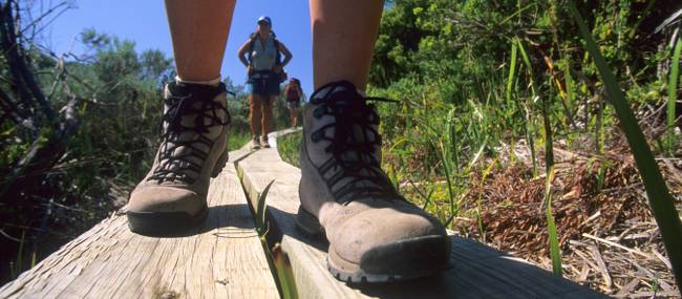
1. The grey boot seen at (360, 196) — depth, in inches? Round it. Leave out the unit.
25
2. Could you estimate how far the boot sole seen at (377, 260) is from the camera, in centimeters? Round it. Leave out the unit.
54
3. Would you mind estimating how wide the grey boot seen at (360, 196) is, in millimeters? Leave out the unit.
112
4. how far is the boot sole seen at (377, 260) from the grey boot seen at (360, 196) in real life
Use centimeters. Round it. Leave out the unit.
12
